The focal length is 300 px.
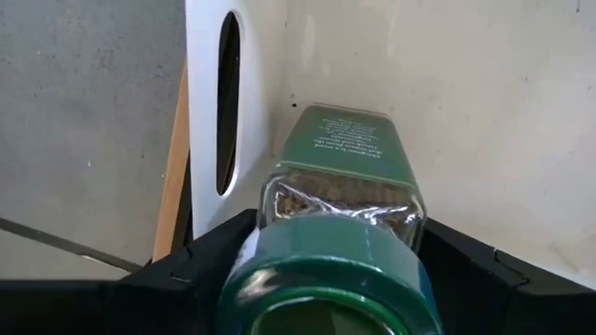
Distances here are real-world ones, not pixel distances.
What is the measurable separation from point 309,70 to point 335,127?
0.036 m

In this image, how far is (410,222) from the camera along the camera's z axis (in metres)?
0.081

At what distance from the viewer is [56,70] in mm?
880

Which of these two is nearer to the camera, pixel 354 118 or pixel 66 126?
pixel 354 118

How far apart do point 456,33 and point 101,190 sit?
1186 millimetres

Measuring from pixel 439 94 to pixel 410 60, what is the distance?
0.068ft

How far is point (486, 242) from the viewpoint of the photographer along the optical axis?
16.4 centimetres

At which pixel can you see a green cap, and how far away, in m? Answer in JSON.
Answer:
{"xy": [335, 247], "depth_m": 0.062}

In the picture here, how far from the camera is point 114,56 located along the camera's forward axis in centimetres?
85.0

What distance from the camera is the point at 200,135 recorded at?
0.093m

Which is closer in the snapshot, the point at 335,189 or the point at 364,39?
the point at 335,189

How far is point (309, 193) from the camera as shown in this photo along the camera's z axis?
3.20 inches

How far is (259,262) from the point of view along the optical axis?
6.2 centimetres

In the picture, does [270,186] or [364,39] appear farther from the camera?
[364,39]

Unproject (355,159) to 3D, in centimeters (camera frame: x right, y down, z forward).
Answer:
(1.7, -0.4, 9.4)

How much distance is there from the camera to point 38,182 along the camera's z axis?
1.054 metres

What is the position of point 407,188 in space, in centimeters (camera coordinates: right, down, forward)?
(3.0, 0.5, 8.4)

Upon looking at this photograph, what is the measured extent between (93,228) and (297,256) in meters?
1.311
